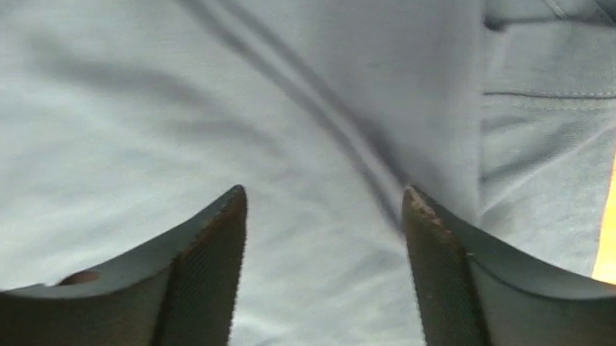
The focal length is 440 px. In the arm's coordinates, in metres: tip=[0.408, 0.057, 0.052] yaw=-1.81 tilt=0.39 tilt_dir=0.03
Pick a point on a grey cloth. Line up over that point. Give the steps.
Grey cloth: pixel (485, 10)
Where the gripper would land: (335, 145)
Error right in the image: about 0.049 m
Error up in the image: about 0.055 m
Image right, in the arm's axes = (cos(yaw), sin(yaw)) = (cos(-1.81), sin(-1.81)) = (-0.237, -0.972)
Image up, in the arm's axes = (-sin(yaw), cos(yaw)) = (0.972, -0.237)
Move = error right * image right + error up * image up = 0.049 * (-0.237, -0.972) + 0.055 * (0.972, -0.237) = (0.042, -0.061) m
Goal = tip + move = (0.408, 0.057) + (0.042, -0.061) = (0.450, -0.004) m
Distance to move = sqrt(0.042^2 + (-0.061)^2) = 0.074 m
Already lined up (within 0.02 m)? 0.074 >= 0.02, so no
